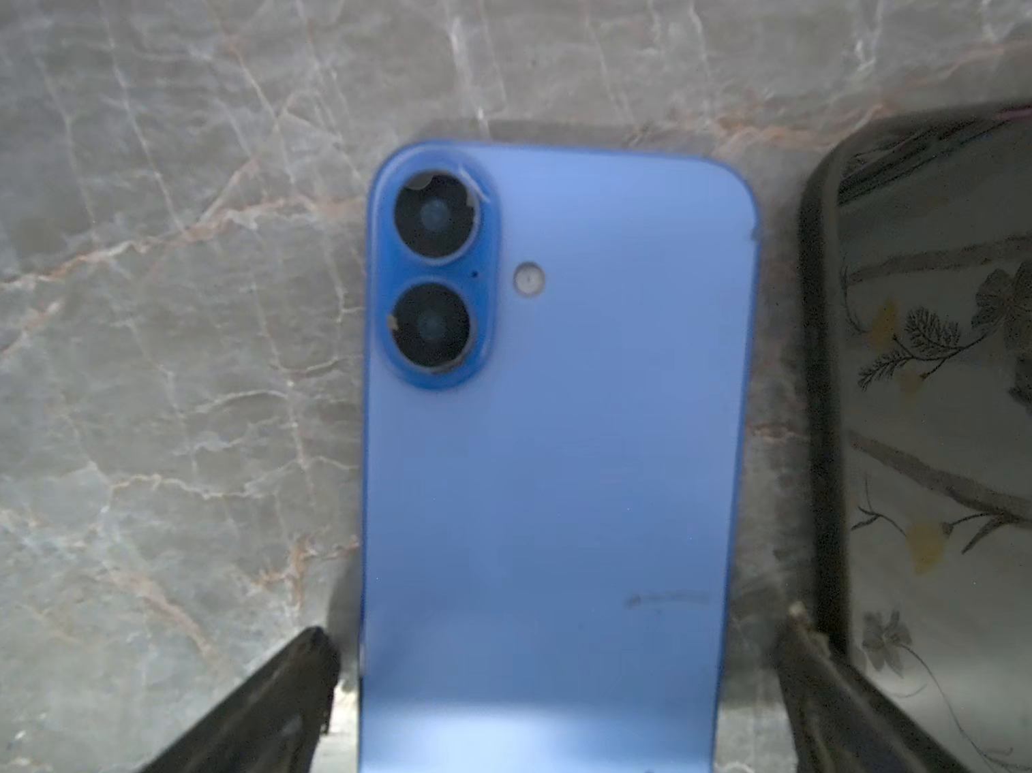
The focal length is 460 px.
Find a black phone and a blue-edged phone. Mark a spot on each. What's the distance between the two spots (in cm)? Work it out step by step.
Black phone: pixel (995, 225), depth ≈ 7.9 cm
Blue-edged phone: pixel (564, 270), depth ≈ 8.3 cm
Difference across the image ≈ 7.4 cm
Depth difference = 8.3 − 7.9 = 0.4 cm
Straight-line distance = √(difference across the image² + depth difference²) = √(7.4² + 0.4²) = 7.4 cm
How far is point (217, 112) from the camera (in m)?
0.09
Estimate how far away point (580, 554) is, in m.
0.09
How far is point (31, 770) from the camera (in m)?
0.10
